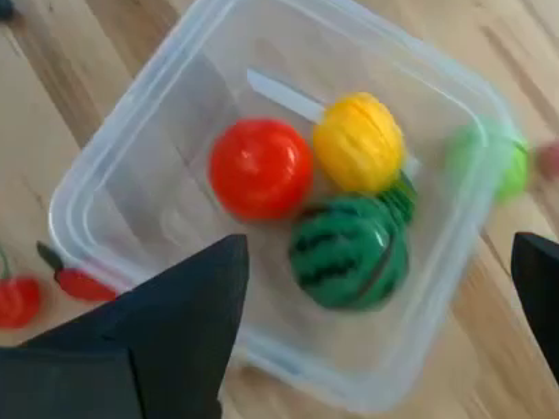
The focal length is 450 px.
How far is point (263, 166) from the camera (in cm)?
22.8
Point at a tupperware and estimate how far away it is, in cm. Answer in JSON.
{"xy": [172, 133], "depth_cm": 26.0}
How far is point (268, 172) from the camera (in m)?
0.228
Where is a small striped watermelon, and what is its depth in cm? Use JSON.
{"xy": [349, 250], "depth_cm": 21.1}
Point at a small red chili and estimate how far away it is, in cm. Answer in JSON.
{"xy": [81, 286], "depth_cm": 22.6}
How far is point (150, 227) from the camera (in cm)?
24.7
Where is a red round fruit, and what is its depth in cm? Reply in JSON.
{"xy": [260, 166], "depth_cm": 22.8}
